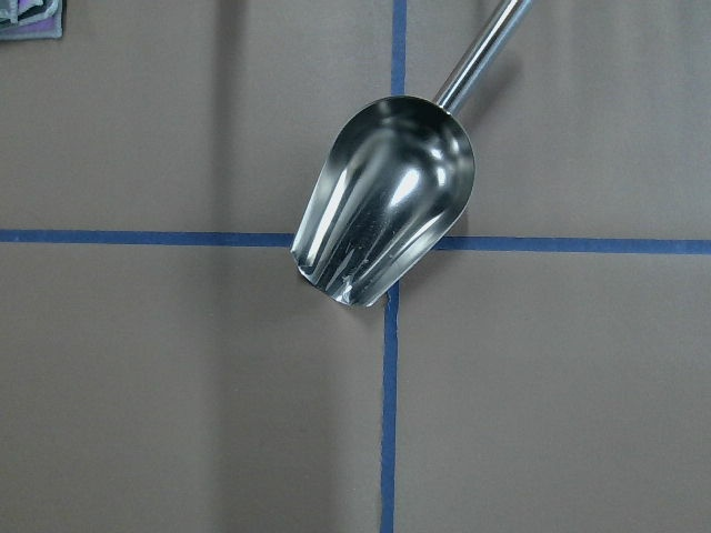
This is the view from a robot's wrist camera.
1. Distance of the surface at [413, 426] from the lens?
around 0.37 m
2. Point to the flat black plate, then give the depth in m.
no flat black plate in this image
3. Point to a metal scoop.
[383, 205]
